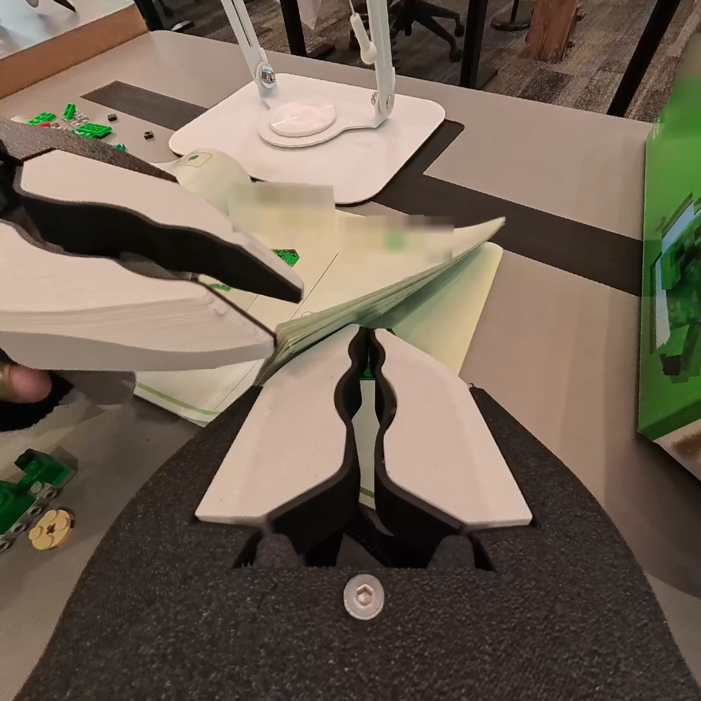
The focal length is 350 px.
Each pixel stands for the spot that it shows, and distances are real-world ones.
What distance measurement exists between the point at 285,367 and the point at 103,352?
0.142 ft

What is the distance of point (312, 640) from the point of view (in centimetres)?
4.5

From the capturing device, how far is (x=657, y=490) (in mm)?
139

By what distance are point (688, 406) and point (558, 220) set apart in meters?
0.155

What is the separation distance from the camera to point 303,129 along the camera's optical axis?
31.2cm

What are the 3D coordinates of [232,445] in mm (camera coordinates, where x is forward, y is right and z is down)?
(79, -26, 21)

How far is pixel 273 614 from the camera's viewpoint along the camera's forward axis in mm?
47

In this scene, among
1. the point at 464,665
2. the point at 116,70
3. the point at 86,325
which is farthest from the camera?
the point at 116,70

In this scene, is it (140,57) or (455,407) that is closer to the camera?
(455,407)

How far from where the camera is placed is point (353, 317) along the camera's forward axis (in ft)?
0.411

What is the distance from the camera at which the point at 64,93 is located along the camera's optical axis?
0.441 meters

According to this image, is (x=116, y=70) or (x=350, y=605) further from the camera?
(x=116, y=70)

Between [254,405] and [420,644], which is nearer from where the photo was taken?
[420,644]

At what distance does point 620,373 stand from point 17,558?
29.3 cm

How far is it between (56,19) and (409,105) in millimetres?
536

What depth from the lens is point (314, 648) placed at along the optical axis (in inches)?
1.73

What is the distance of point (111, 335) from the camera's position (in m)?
0.080

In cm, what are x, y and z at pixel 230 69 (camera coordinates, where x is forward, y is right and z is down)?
(43.0, -14.2, -33.3)

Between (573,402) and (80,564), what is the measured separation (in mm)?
235

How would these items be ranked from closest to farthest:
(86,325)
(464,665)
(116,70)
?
(464,665) → (86,325) → (116,70)

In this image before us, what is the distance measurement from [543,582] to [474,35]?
78.65 inches

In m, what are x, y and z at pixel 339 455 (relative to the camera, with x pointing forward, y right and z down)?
(0.075, -0.002, 0.023)

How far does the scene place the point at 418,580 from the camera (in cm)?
5.0
